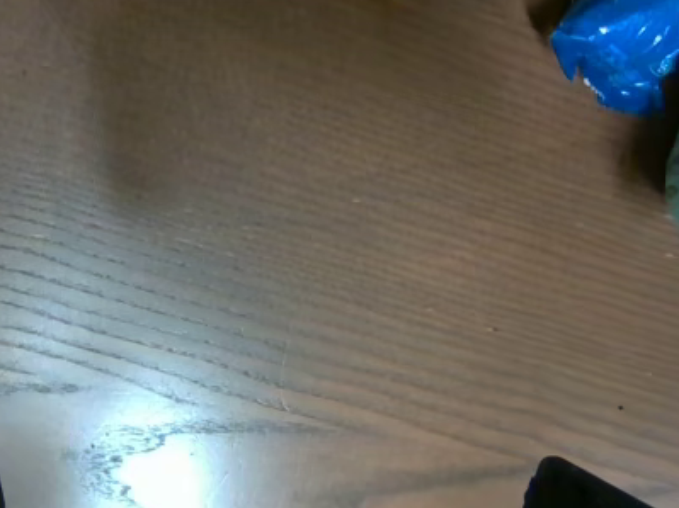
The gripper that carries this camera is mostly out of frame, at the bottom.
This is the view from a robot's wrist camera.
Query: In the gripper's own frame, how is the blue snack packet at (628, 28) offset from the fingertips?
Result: 12.1 centimetres right / 7.1 centimetres up / 12.9 centimetres forward.
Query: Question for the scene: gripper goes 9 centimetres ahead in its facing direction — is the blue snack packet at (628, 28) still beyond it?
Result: Yes.
